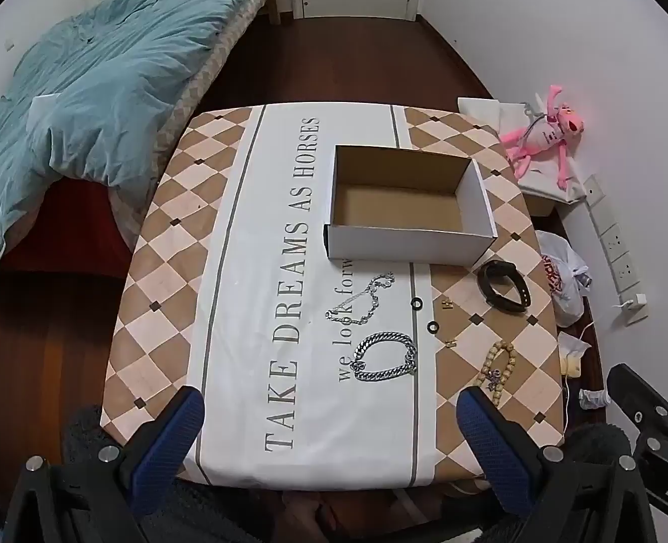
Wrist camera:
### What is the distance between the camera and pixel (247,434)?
270 mm from the camera.

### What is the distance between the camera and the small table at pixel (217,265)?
353 mm from the camera.

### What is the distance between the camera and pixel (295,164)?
423 mm from the camera.

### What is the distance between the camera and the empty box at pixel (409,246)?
319 mm from the camera.

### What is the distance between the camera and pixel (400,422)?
277 mm from the camera.

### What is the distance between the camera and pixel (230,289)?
340 mm from the camera.

